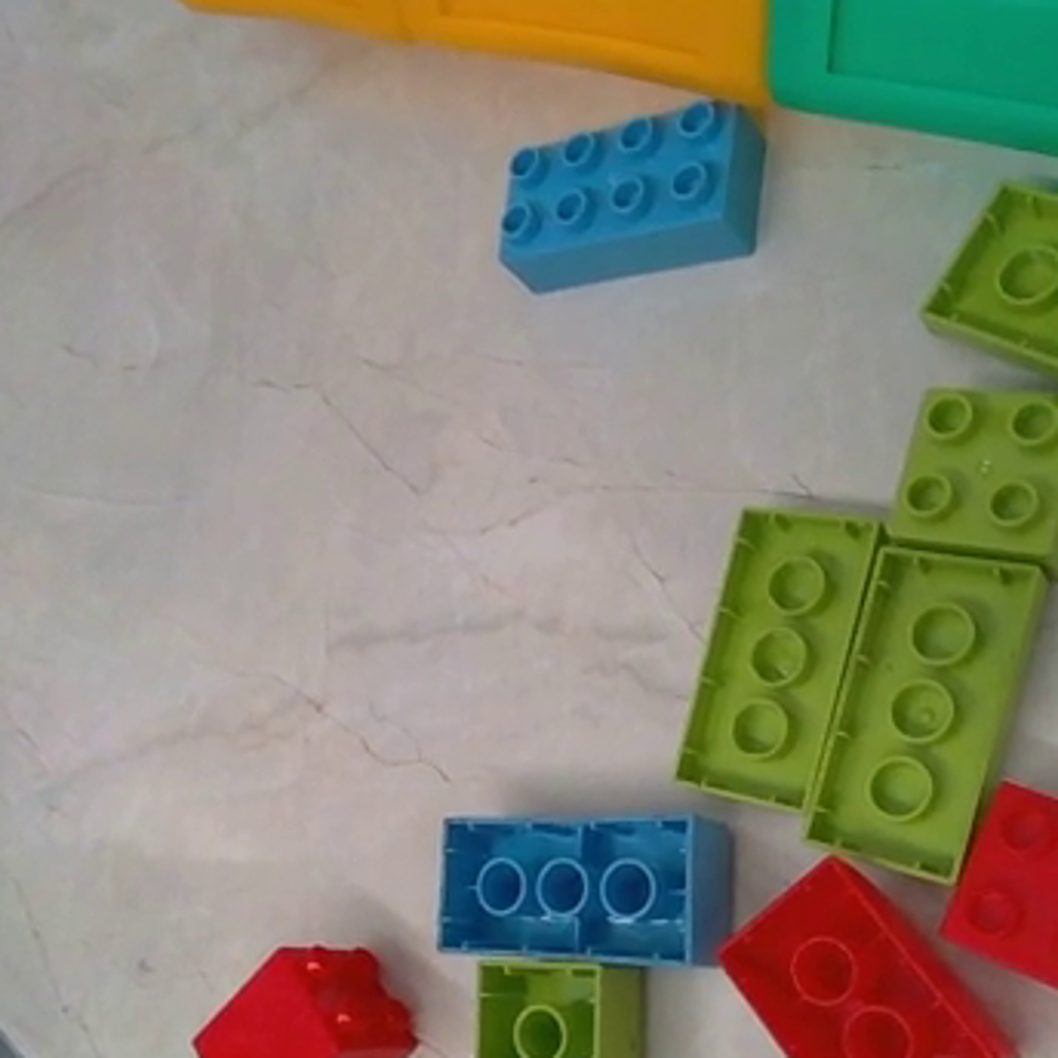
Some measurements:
From which side of the photo should a sideways-moving cover start so that the blue brick at x=647, y=195 stays visible longer than the red lego at x=871, y=1019, right or left? Return JSON.
Answer:
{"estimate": "right"}
Which would a vertical shutter slit moving right-to-left across the frame expose first, the blue brick at x=647, y=195 or the red lego at x=871, y=1019? Return JSON.
Answer:
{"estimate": "the red lego"}
